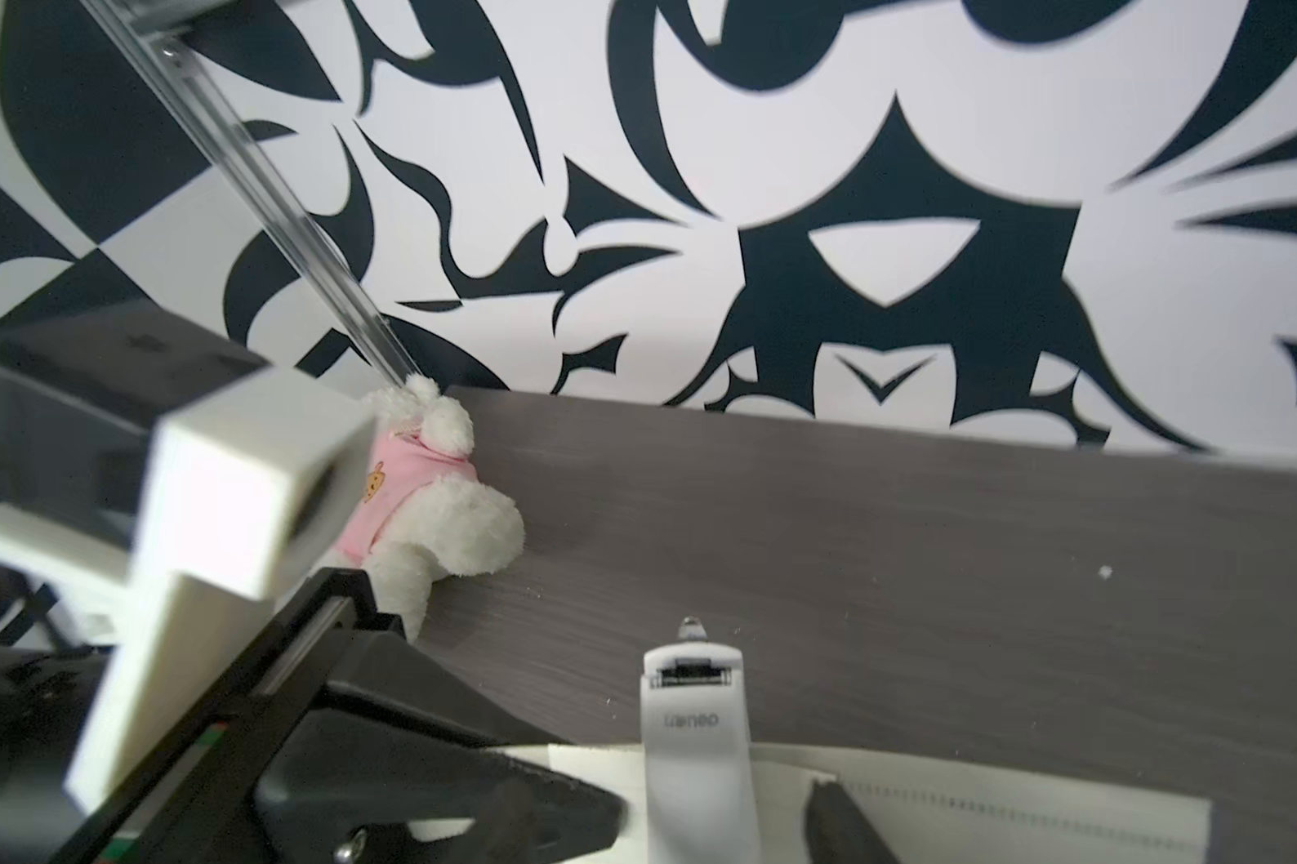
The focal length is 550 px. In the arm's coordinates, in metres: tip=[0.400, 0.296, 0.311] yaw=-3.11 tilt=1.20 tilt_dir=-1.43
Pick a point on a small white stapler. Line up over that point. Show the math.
Small white stapler: pixel (706, 855)
Where the gripper would land: (718, 831)
Gap right in the picture ≈ -0.004 m
Gap up in the picture ≈ -0.003 m
Picture right, in the arm's axes = (cos(yaw), sin(yaw)) = (cos(-3.11), sin(-3.11)) = (-1.000, -0.032)
Picture up, in the arm's axes = (-sin(yaw), cos(yaw)) = (0.032, -1.000)
Move = gap right × picture right + gap up × picture up = -0.004 × (-1.000, -0.032) + (-0.003) × (0.032, -1.000) = (0.004, 0.003) m
Goal = tip + move = (0.400, 0.296) + (0.004, 0.003) = (0.404, 0.299) m
Distance to move = √(0.004² + 0.003²) = 0.005 m
Lined up to begin with (within 0.02 m)? 0.005 < 0.02, so yes
